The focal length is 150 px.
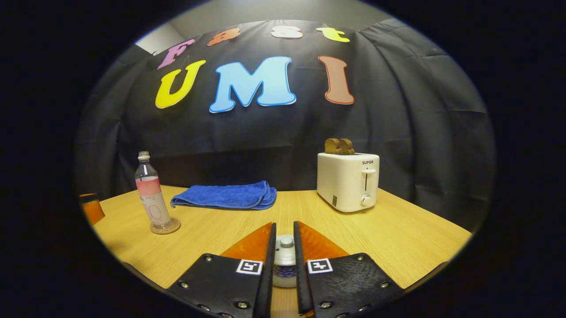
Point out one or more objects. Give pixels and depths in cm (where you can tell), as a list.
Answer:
- white toaster (348,181): 31.5 cm
- lid (285,255): 8.8 cm
- folded blue towel (225,196): 43.4 cm
- wooden table (398,238)
- bottle (152,194)
- coaster (165,228)

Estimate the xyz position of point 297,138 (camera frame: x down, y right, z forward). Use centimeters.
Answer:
(-10.8, 6.0, 55.1)

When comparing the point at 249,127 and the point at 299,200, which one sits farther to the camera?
the point at 249,127

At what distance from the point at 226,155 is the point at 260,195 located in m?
0.250

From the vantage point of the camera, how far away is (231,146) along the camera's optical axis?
0.544 meters

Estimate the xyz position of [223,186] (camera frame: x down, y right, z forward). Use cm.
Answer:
(11.9, -26.1, 57.4)

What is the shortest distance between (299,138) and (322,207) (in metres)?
0.312

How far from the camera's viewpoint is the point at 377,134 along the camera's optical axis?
0.542 meters

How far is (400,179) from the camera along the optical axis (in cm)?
48.0

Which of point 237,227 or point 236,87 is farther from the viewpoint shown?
point 236,87

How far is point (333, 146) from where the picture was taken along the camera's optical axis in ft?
1.356

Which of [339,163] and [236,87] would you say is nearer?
[339,163]

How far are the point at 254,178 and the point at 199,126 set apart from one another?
0.364 m

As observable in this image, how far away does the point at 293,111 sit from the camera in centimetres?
53.1

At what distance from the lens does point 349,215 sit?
321 millimetres

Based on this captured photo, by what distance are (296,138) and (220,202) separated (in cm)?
38.6

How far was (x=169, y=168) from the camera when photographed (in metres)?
0.555

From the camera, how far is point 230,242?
0.228m
